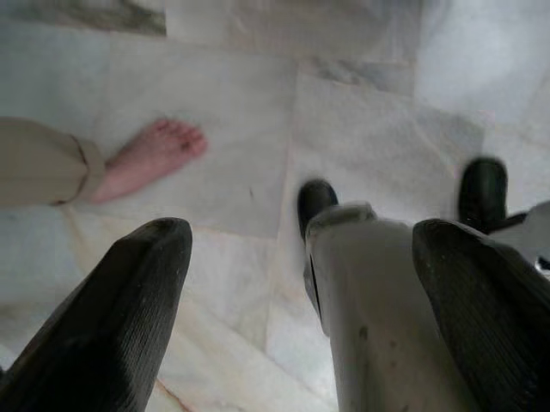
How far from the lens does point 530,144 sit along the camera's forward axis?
0.601m

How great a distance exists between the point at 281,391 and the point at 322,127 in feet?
1.635

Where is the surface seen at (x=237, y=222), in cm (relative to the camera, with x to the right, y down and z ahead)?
(-7.3, 3.6, 63.1)

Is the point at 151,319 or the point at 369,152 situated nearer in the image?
the point at 151,319

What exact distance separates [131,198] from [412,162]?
0.512 metres

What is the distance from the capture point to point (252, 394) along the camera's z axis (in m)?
0.654

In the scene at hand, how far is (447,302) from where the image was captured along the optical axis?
8.2 cm

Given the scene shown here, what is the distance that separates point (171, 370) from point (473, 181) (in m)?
0.650

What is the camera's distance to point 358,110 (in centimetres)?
60.6

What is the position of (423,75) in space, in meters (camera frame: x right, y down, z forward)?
(0.252, -0.220, 0.598)

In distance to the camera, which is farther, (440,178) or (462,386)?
(440,178)

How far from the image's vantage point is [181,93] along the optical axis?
619mm

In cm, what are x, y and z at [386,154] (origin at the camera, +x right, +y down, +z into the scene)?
(19.1, -8.6, 61.0)

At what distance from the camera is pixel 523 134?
59.9cm

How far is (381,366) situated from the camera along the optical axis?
0.096 meters

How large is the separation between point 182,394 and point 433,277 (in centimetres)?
70.3

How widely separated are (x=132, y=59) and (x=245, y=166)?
10.91 inches

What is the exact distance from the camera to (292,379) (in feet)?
2.129

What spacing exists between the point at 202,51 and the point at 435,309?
0.621 m

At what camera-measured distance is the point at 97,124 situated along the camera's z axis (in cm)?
63.6

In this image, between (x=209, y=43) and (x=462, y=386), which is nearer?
(x=462, y=386)
